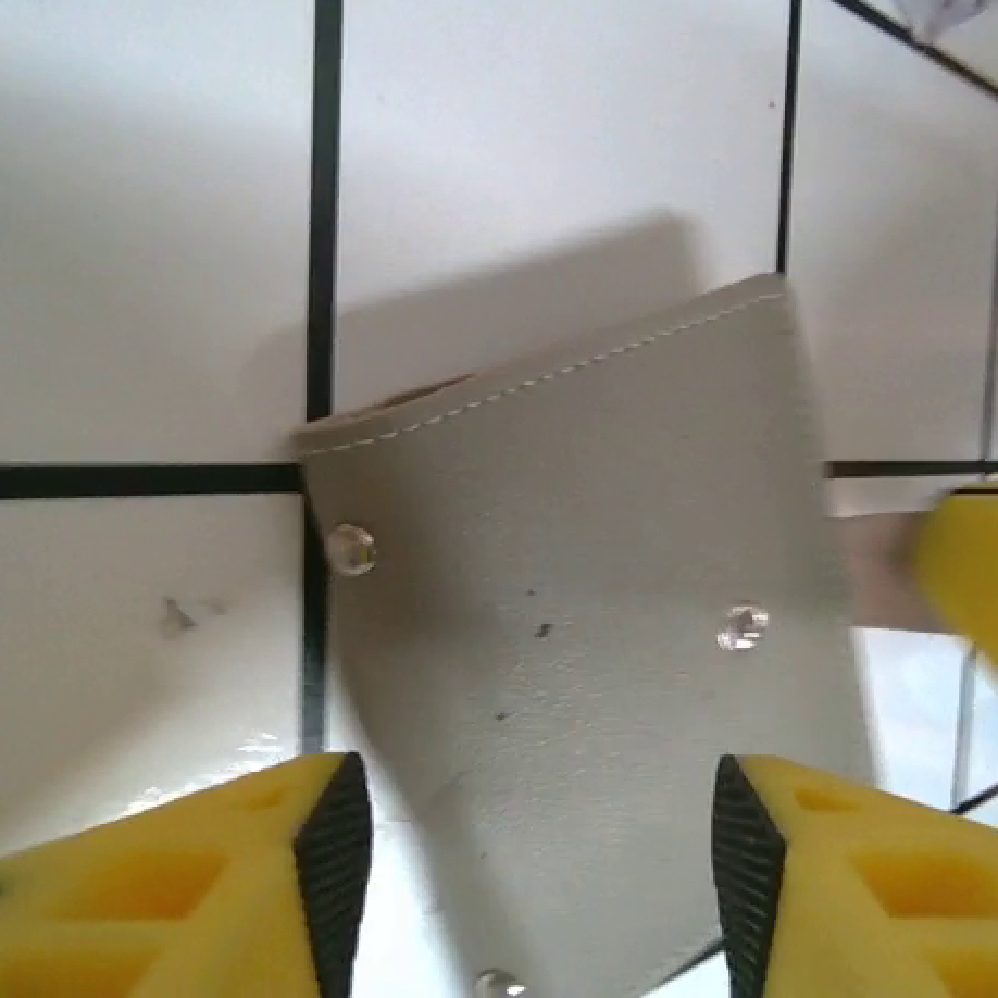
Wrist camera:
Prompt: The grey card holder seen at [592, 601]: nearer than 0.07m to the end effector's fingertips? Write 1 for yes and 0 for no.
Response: 1

